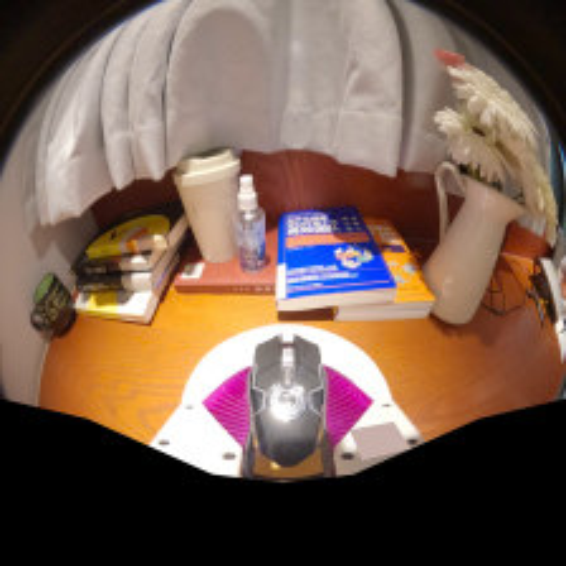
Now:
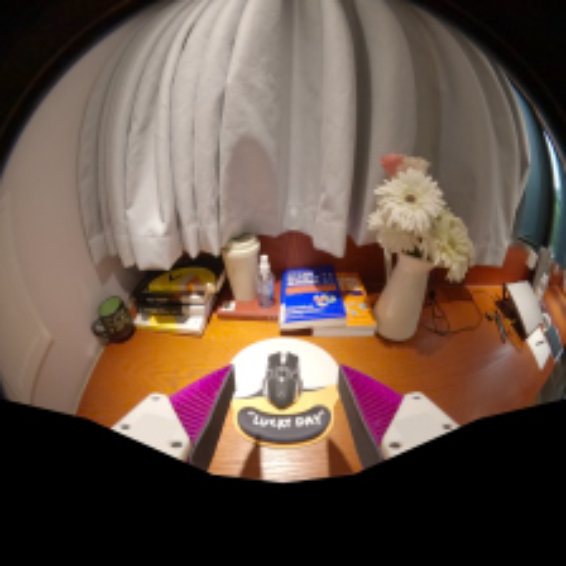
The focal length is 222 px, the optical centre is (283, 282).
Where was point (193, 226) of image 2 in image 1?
[120, 134]
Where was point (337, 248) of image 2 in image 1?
[386, 159]
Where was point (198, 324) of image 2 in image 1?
[144, 303]
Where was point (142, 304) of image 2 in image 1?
[82, 280]
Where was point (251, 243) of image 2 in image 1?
[223, 159]
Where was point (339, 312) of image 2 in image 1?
[383, 277]
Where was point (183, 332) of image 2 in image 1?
[126, 317]
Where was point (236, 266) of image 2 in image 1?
[197, 199]
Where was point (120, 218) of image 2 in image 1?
[39, 158]
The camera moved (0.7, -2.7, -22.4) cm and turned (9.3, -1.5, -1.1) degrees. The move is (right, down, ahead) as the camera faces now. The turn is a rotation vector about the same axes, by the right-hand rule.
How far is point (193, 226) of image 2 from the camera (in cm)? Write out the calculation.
In image 1: (120, 134)
Lens distortion: too large to triangulate
Depth ≈ 38.9 cm
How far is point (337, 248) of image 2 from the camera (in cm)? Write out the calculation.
In image 1: (386, 159)
Lens distortion: too large to triangulate
Depth ≈ 41.8 cm
